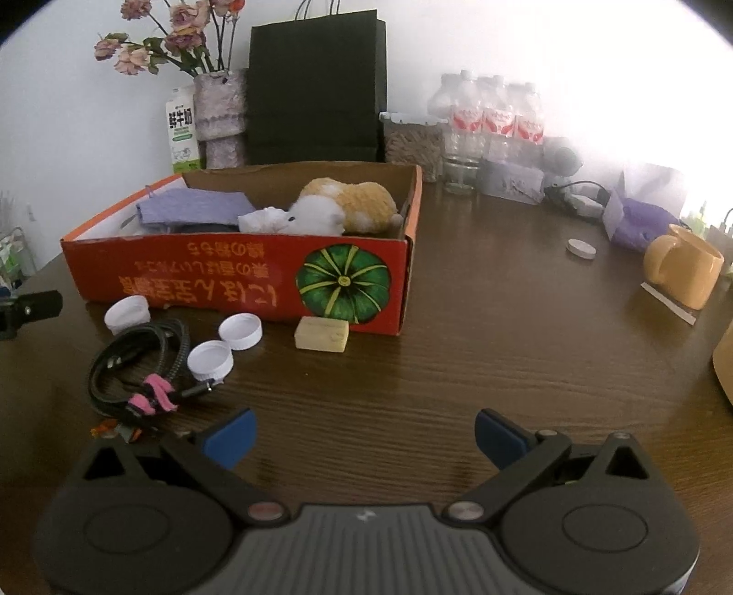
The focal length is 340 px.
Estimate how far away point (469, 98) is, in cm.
51.7
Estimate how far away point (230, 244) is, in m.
0.201
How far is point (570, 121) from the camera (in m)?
0.508
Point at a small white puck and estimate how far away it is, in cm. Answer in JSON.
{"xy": [581, 248], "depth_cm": 35.8}
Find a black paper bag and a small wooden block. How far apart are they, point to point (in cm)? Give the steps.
Black paper bag: at (316, 77), depth ≈ 47.7 cm
Small wooden block: at (316, 333), depth ≈ 21.8 cm
Gap across the image ≈ 45.2 cm
Depth gap = 47.7 − 21.8 = 25.9 cm
Straight-line distance = √(gap across the image² + depth gap²) = √(45.2² + 25.9²) = 52.1 cm
